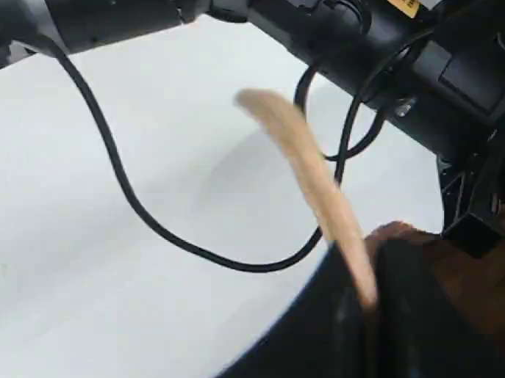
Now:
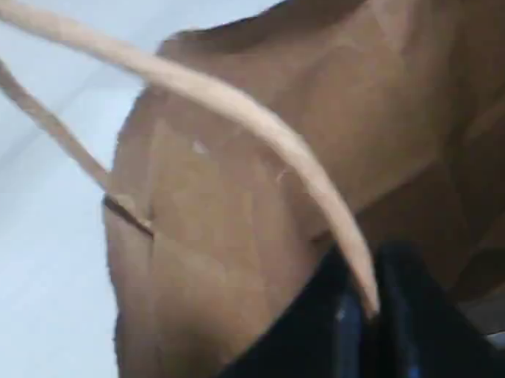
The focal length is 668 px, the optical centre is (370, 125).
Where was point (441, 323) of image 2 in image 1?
on the gripper
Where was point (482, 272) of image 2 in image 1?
out of view
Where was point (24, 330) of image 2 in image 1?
[165, 336]
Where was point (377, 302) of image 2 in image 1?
on the gripper
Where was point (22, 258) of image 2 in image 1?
[178, 262]
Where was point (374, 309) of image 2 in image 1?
on the gripper
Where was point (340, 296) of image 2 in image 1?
on the gripper
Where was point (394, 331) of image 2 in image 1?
on the gripper
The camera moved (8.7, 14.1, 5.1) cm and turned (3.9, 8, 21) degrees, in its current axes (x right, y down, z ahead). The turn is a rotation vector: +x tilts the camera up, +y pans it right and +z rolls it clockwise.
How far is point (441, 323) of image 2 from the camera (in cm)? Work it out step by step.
Match in image 1: it moves with the camera, so can't triangulate
Depth by eye ~ 8.5 cm
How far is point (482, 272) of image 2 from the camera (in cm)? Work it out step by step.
Match in image 1: out of view, so can't triangulate
Depth by eye ~ 39.3 cm
